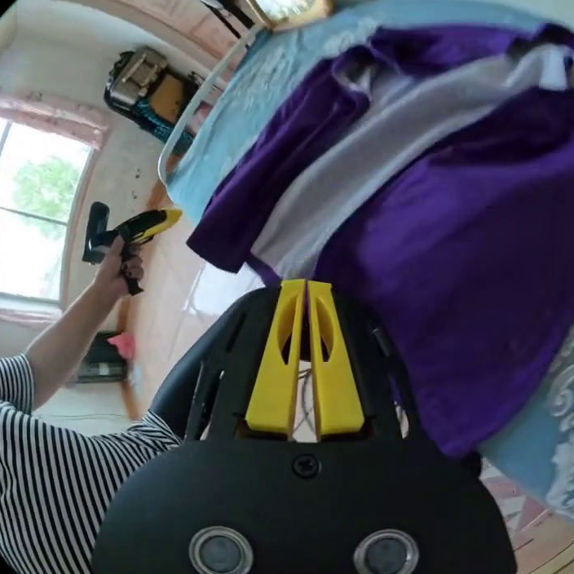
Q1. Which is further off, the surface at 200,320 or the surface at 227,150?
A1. the surface at 200,320

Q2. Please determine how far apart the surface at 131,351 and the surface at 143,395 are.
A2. 0.72 m

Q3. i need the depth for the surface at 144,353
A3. 2.52 m

